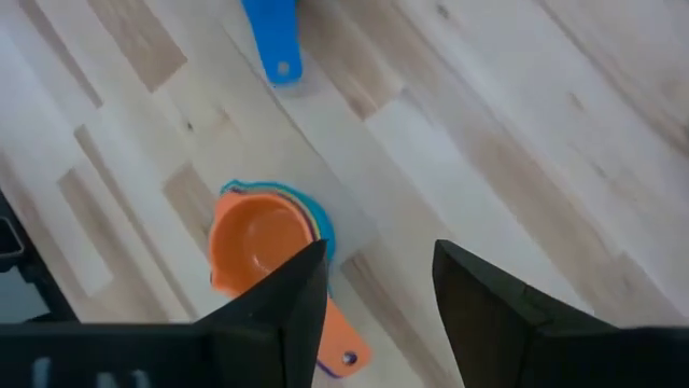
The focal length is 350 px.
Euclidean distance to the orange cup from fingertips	17.9 cm.
